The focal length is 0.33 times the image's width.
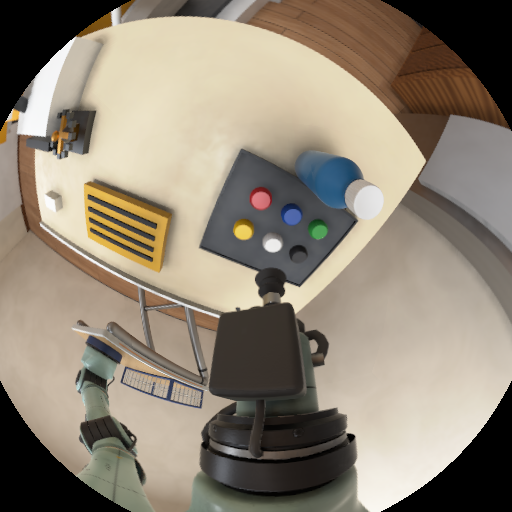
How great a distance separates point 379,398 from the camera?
1.583 ft

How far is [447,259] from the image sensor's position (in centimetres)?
44.9

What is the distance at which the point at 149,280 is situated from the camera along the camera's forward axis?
38.7 centimetres

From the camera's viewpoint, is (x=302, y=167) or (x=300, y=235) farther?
(x=300, y=235)

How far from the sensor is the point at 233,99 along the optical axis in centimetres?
16.6

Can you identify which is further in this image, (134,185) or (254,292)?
(254,292)

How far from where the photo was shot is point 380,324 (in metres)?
0.721

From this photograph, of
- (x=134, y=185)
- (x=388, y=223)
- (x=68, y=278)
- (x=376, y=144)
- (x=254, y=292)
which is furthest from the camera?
(x=68, y=278)

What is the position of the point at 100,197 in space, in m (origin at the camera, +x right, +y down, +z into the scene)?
(-0.296, -0.111, 0.217)

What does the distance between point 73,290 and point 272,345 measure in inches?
111.52

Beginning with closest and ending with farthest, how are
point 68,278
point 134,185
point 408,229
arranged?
point 134,185, point 408,229, point 68,278

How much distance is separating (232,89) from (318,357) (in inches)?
11.85

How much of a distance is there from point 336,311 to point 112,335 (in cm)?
126.8

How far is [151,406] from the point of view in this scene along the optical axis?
1.059 meters

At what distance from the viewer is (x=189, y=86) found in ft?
0.481

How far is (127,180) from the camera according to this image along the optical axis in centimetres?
23.1

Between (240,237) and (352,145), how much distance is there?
0.783ft

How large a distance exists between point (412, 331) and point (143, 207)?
3.555 feet

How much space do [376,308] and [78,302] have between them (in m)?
3.065

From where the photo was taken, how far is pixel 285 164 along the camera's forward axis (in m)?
0.227

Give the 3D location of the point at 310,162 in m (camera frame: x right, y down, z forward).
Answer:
(0.060, -0.102, 0.162)

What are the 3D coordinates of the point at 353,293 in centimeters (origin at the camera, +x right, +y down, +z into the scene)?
(65.6, 25.2, 100.7)

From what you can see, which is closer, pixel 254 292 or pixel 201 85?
pixel 201 85
